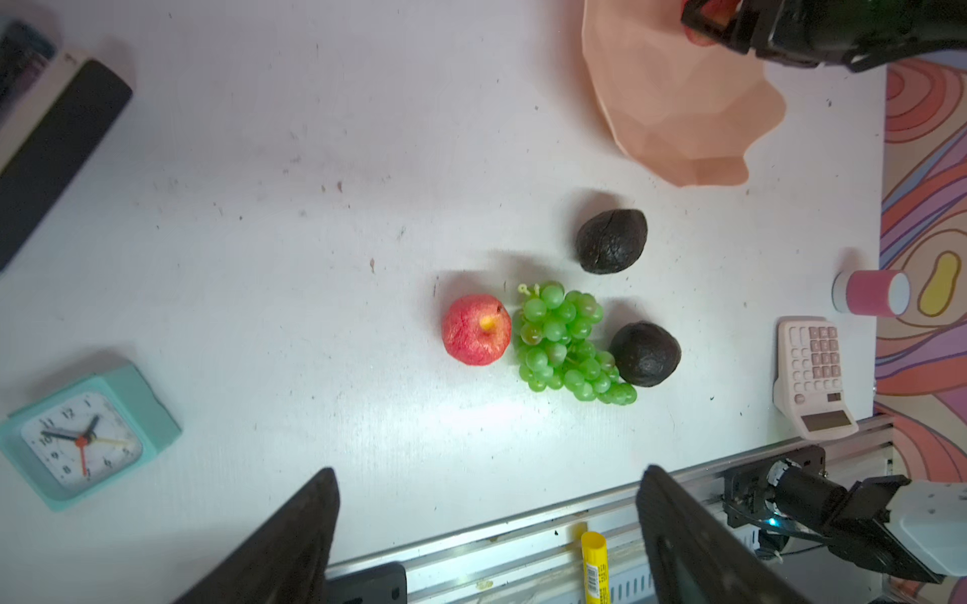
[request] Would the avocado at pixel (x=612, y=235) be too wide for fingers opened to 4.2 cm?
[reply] Yes.
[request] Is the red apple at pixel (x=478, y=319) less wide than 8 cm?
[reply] Yes.
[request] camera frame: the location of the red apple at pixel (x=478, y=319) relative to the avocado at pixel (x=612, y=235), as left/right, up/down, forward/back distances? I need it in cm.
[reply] Left 12.0 cm / down 6.8 cm / back 3.5 cm.
